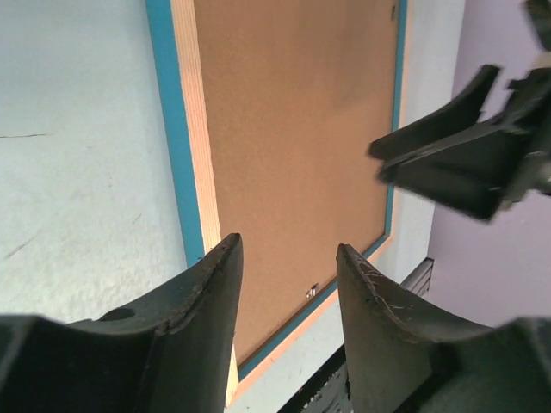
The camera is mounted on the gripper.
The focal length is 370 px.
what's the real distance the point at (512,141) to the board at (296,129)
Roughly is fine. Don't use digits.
Sixteen centimetres.
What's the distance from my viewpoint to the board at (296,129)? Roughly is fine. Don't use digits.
Thirty-one centimetres.
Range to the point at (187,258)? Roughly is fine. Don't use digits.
Twenty-five centimetres.
